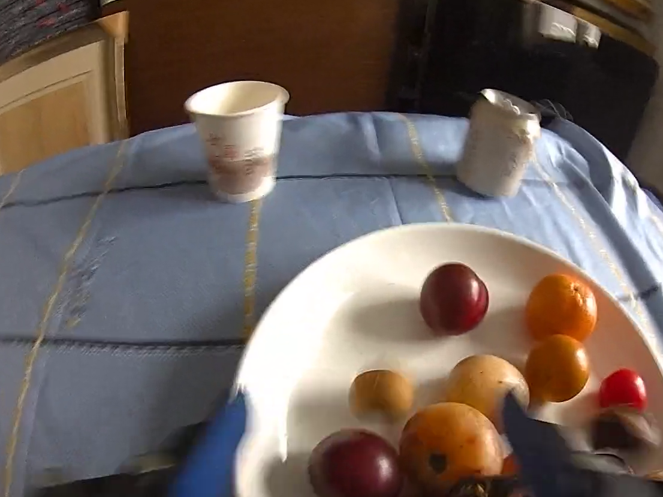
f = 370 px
After turning the image a quarter turn counterclockwise, would the small brown fruit at (382, 394) sit above or below the paper cup? Answer: Above
If the paper cup and the small brown fruit at (382, 394) traded places in a tray, with the paper cup moving to where the small brown fruit at (382, 394) is, which way in the image would the paper cup move, left or right? Answer: Right
